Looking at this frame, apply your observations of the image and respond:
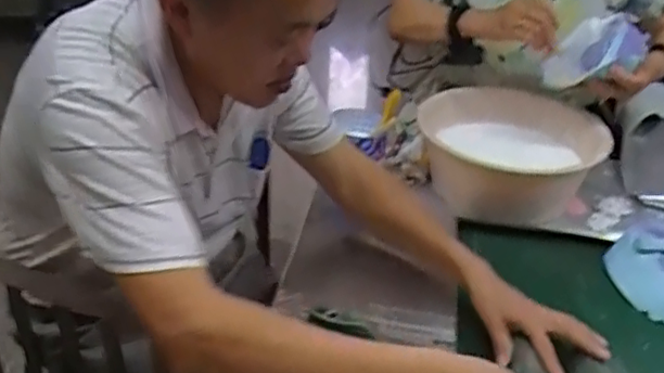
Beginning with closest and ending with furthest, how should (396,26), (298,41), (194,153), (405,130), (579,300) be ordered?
1. (298,41)
2. (194,153)
3. (579,300)
4. (396,26)
5. (405,130)

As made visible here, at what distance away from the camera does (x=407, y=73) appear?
1519mm

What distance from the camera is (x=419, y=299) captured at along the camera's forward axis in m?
0.966

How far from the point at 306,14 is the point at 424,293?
0.475 m

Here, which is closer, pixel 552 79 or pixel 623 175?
pixel 552 79

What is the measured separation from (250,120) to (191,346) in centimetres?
32.5

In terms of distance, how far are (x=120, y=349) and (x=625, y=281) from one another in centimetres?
72.1

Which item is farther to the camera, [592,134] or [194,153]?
[592,134]

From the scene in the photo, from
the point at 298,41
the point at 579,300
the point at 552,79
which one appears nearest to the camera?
the point at 298,41

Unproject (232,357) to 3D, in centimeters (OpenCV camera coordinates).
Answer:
(-9.4, 16.1, 64.0)

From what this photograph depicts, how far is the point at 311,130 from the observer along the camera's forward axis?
96.2 centimetres

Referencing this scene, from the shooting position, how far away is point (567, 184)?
1105mm

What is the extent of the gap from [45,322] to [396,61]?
90.1 cm

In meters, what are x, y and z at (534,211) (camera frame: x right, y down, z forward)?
(0.326, 0.041, 1.091)

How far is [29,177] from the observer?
33.76 inches

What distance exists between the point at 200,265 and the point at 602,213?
2.356ft

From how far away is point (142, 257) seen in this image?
25.49 inches

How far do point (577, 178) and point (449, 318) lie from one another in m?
0.357

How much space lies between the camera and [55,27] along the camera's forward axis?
2.303 ft

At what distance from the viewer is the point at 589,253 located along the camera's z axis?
105.4 centimetres

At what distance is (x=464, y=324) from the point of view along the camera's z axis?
1052 millimetres

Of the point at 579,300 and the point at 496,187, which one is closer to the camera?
the point at 579,300

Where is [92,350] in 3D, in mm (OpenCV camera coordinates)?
(-328, 225, 930)
